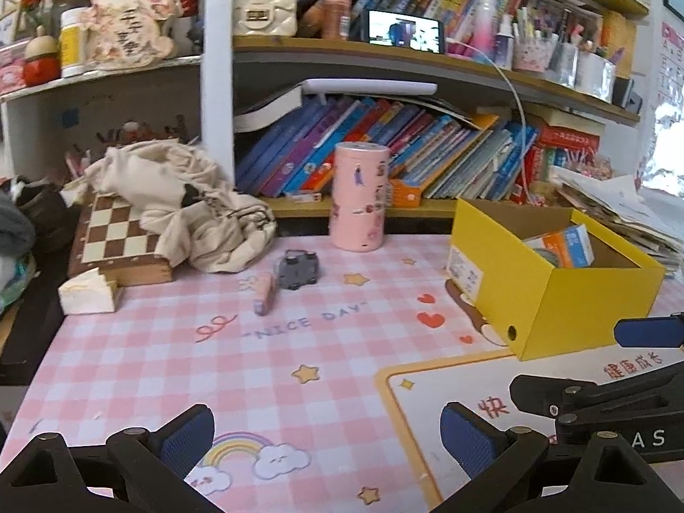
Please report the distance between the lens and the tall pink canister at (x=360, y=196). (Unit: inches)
I'd say 22.4 inches.
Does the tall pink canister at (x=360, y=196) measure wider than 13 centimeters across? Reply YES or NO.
NO
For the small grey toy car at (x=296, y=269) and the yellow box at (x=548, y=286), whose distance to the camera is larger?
I'd go with the small grey toy car.
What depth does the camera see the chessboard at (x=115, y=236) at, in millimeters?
484 millimeters or so.
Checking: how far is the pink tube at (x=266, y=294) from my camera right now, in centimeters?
45.9 centimeters or so.
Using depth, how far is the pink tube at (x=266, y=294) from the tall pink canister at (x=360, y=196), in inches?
About 8.7 inches.
